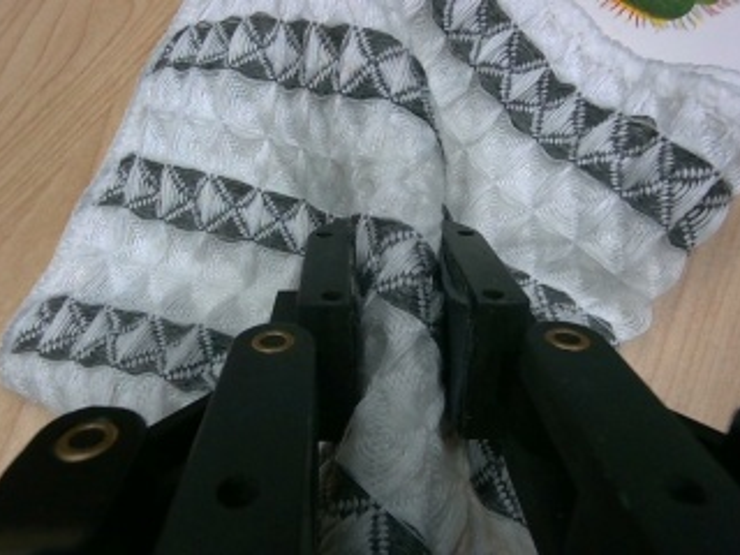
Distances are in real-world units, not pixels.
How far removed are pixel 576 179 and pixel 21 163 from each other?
13.8 cm

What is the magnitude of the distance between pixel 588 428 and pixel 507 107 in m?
0.083

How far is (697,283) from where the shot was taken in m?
0.110

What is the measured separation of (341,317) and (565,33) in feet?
0.289

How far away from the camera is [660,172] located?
0.103 m

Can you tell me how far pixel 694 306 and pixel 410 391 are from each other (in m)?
0.070

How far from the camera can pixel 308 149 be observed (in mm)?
112

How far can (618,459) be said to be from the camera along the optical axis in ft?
0.168

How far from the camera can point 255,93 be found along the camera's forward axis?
11.6 cm

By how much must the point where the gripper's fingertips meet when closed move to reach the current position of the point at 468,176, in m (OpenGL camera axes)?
(0.015, 0.025, -0.001)

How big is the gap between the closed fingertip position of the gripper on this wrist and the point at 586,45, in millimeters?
69

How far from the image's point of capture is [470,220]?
110 millimetres

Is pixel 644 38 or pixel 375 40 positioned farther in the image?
pixel 644 38

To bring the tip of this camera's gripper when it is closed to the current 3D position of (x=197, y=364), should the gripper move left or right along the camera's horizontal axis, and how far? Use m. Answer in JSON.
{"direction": "left", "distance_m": 0.042}

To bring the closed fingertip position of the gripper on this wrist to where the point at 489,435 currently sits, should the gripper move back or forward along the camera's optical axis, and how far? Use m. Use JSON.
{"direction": "back", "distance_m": 0.026}

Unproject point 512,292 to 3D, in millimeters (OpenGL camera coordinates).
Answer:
(22, -2, -80)

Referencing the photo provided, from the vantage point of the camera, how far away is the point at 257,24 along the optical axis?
0.117 m

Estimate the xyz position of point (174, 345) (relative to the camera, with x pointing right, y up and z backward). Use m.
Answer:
(-0.040, -0.014, -0.100)

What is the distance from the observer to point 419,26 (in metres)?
0.121

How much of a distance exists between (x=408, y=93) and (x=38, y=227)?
0.097m

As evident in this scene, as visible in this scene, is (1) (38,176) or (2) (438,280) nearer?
(2) (438,280)

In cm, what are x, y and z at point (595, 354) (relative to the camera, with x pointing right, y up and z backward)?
(3.1, -1.1, -7.0)

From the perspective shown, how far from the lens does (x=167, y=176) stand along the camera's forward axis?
4.38 inches
